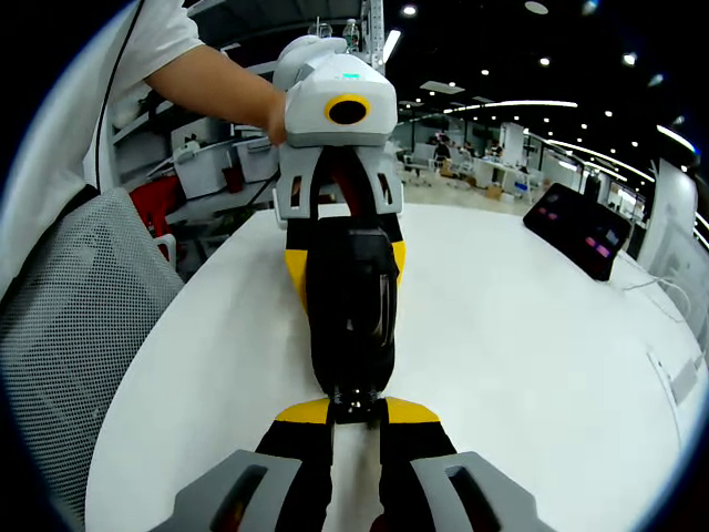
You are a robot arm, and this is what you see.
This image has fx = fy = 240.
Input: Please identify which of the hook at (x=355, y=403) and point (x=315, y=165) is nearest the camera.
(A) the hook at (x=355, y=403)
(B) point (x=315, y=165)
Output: (A)
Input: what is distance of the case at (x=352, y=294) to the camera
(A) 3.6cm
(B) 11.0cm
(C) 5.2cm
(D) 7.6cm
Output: (B)
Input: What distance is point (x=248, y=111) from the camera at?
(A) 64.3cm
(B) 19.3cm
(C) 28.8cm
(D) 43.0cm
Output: (B)
